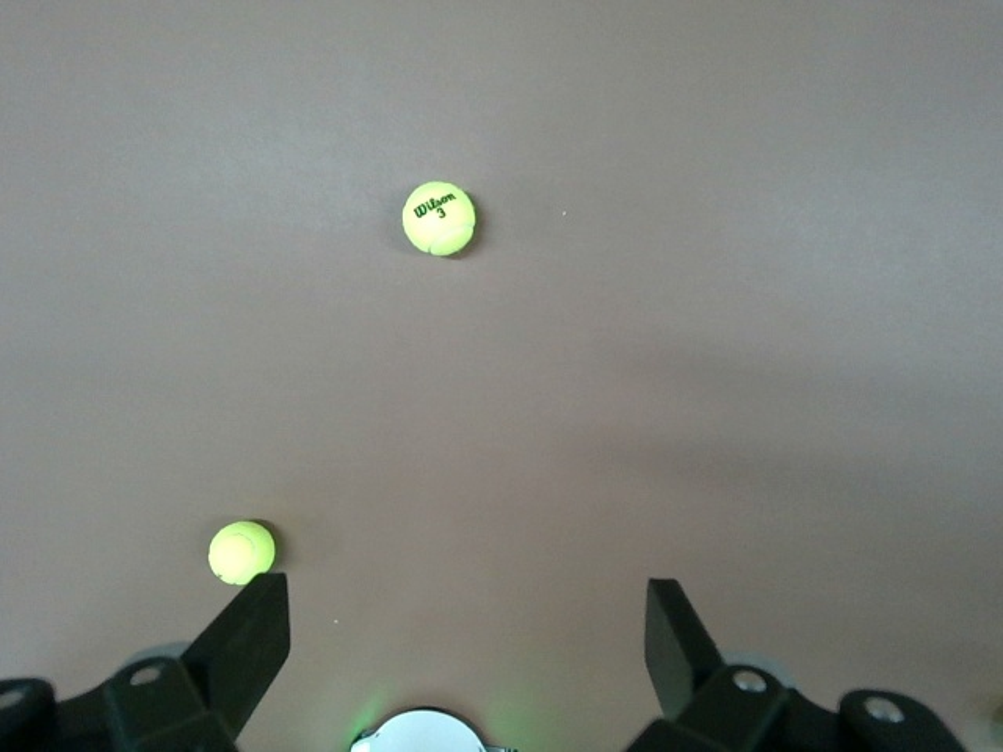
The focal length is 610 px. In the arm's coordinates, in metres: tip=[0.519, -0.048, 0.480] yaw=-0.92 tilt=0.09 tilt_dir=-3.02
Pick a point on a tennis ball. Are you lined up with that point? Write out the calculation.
Tennis ball: at (441, 218)
Going straight down, the gripper lands at: (516, 367)
Gap right in the image ~ -0.065 m
Gap up in the image ~ 0.147 m
Image right, in the arm's axes = (cos(yaw), sin(yaw)) = (cos(-0.92), sin(-0.92)) = (0.606, -0.796)
Image up, in the arm's axes = (-sin(yaw), cos(yaw)) = (0.796, 0.606)
Move = gap right * image right + gap up * image up = -0.065 * (0.606, -0.796) + 0.147 * (0.796, 0.606) = (0.078, 0.141) m
Target = tip + move = (0.519, -0.048) + (0.078, 0.141) = (0.597, 0.093) m
Length of the move = sqrt(0.078**2 + 0.141**2) = 0.161 m
Lined up (within 0.02 m)? 0.161 >= 0.02, so no
